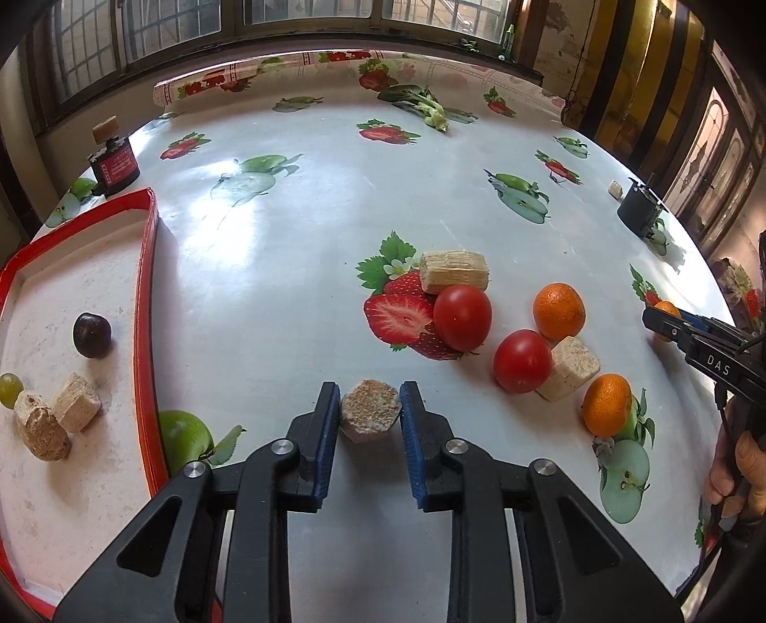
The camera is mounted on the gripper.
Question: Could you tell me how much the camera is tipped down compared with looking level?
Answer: 55 deg

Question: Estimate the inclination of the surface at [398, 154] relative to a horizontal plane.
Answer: 0 deg

